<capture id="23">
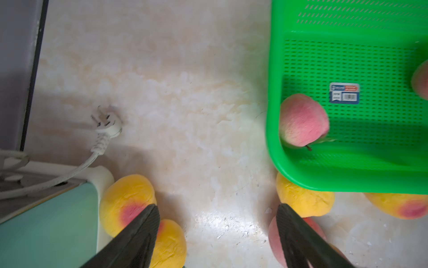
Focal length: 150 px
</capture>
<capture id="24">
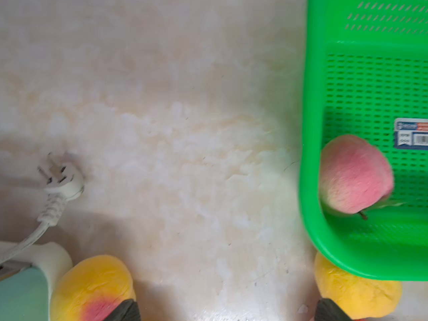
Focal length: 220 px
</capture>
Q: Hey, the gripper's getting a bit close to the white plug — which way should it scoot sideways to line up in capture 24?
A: Left
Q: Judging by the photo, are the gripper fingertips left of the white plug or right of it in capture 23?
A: Right
